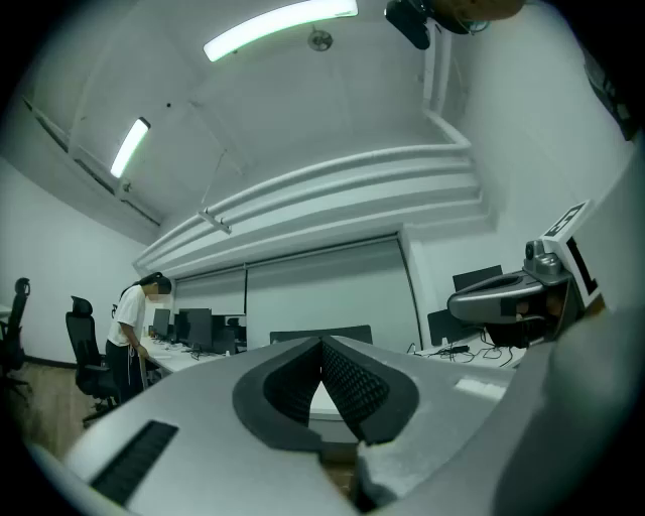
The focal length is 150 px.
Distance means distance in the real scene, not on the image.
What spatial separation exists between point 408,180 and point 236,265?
215.3cm

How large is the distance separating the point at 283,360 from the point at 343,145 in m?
2.25

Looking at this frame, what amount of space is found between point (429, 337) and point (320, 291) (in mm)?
1003

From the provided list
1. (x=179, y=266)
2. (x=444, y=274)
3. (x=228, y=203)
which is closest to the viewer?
(x=444, y=274)

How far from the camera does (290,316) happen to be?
4.697 feet

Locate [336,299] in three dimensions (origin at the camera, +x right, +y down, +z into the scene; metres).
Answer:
(0.136, 0.374, 1.377)

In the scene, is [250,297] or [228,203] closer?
[228,203]

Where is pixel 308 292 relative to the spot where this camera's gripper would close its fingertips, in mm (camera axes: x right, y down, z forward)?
(-130, 273, 1357)

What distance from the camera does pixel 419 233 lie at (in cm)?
118.1

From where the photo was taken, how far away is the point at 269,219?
1.52 m

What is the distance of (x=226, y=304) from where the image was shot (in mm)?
1689

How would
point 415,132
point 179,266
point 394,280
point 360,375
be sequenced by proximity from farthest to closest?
point 179,266 > point 415,132 > point 394,280 > point 360,375

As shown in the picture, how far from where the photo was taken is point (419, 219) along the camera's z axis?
1.22 meters

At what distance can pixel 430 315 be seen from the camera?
90.1 cm

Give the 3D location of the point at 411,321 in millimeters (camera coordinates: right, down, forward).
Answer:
(770, 535, 1140)

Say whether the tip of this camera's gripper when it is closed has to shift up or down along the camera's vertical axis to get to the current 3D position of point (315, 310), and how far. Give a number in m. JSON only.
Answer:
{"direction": "down", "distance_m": 0.431}

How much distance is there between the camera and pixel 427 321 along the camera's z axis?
96.9cm

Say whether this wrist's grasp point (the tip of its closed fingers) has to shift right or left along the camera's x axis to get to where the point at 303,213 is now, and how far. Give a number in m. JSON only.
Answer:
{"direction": "left", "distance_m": 0.176}

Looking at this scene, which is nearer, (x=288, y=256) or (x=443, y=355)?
(x=443, y=355)

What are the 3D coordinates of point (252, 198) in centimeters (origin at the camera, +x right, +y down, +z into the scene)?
(-55.2, -49.4, 111.6)

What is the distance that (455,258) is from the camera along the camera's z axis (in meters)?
1.03

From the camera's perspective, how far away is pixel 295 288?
1.52 m

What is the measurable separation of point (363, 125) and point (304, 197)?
1450 mm

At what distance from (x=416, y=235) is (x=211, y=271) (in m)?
2.54

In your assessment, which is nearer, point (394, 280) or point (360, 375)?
point (360, 375)

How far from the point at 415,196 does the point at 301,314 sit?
60.89 inches

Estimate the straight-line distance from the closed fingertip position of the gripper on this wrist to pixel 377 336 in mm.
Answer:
1312
